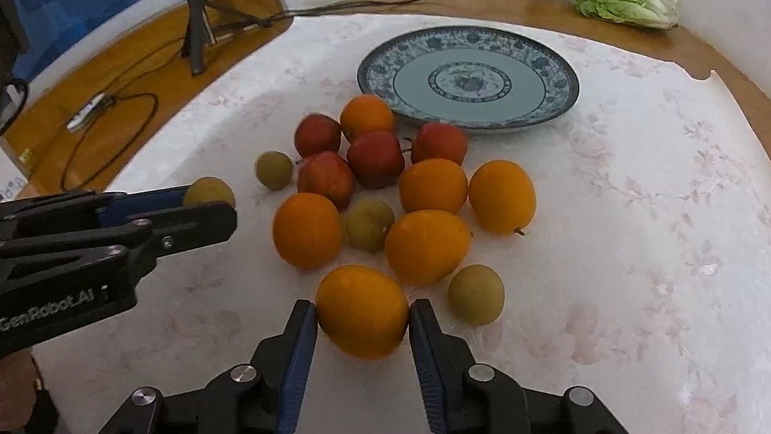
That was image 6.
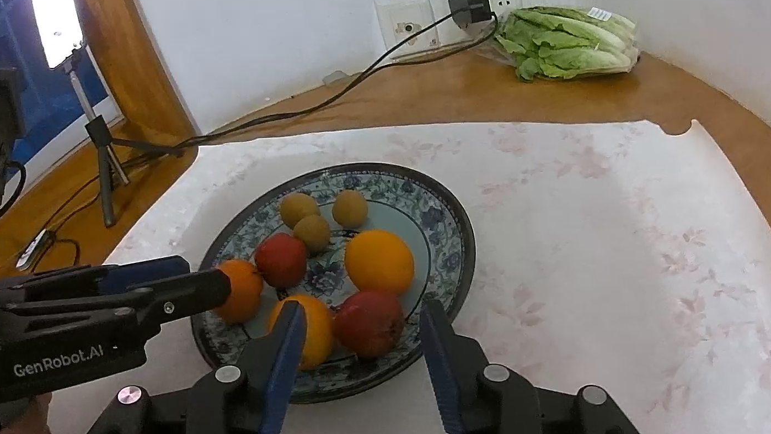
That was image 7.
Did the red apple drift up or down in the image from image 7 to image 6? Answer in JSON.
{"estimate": "up"}

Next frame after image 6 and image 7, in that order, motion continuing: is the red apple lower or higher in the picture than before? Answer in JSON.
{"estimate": "lower"}

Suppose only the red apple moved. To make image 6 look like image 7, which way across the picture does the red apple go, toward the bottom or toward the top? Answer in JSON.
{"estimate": "toward the bottom"}

